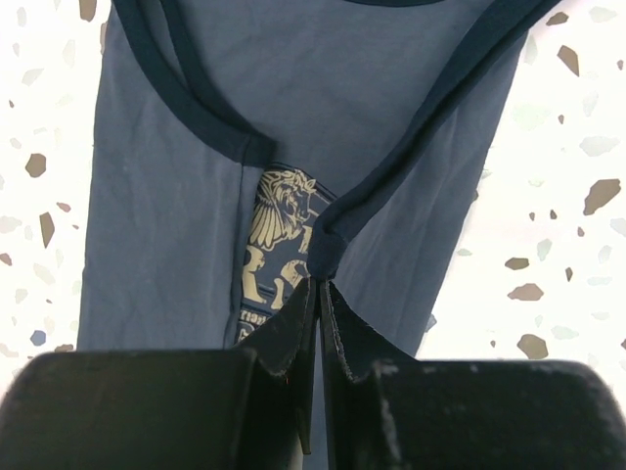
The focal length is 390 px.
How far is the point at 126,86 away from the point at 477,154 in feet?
0.72

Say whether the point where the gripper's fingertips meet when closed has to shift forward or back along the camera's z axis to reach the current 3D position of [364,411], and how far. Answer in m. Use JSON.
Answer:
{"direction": "back", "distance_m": 0.113}

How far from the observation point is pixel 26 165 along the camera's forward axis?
0.859ft

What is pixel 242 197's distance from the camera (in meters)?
0.23

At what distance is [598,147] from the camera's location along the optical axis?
21.6cm

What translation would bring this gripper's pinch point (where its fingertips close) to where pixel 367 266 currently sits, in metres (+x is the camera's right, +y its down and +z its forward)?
(0.031, -0.001, 0.098)

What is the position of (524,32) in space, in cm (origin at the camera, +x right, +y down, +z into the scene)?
(10.8, -11.1, 20.2)

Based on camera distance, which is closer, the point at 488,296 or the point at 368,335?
the point at 368,335

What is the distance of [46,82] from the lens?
0.809ft

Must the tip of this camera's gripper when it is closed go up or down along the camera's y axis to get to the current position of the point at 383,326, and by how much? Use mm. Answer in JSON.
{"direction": "down", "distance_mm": 38}

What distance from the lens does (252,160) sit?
0.725 ft

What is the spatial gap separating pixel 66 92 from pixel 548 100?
0.968 ft

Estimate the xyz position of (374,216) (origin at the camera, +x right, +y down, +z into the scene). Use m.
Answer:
(0.033, -0.015, 0.236)

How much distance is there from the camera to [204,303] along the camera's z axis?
0.880 feet

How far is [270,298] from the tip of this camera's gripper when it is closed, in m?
0.12

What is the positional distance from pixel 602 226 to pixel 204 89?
25.0cm

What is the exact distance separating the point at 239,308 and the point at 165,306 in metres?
0.06

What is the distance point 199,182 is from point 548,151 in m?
0.21

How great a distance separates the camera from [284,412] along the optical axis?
5.2 centimetres

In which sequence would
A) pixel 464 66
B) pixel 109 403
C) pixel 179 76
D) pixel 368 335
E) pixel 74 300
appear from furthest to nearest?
pixel 74 300, pixel 179 76, pixel 464 66, pixel 368 335, pixel 109 403

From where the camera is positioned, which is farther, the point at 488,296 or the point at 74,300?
the point at 74,300

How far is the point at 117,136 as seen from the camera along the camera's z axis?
24.8cm

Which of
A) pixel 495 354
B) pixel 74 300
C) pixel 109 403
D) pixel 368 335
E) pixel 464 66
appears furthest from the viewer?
pixel 74 300

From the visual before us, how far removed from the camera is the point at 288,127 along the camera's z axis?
0.766 ft

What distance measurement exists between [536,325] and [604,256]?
58mm

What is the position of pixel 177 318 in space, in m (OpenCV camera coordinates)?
(-0.102, 0.055, 0.274)
